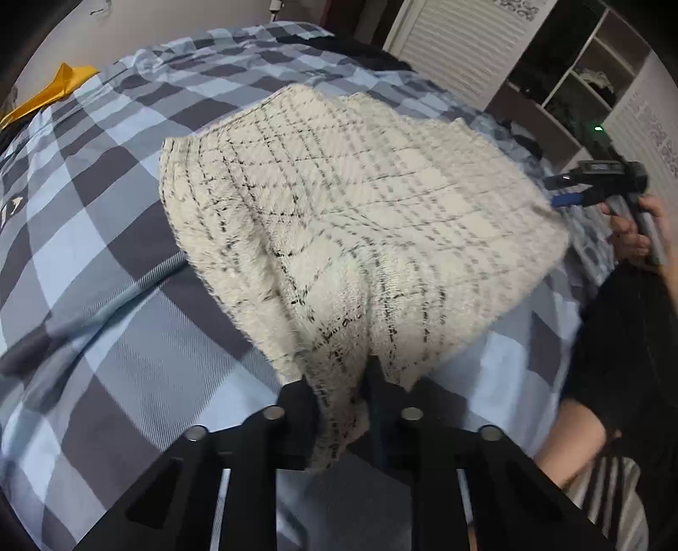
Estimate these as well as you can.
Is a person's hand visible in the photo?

Yes, at the right

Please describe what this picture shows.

A black gripper in the foreground holds part of a cream textured fabric item lying on a bed, while a person at the right holds another gripping device near its far edge.

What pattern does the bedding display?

A checked pattern

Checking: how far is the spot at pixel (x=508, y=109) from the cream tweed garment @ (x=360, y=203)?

Around 79.8 inches, point to point.

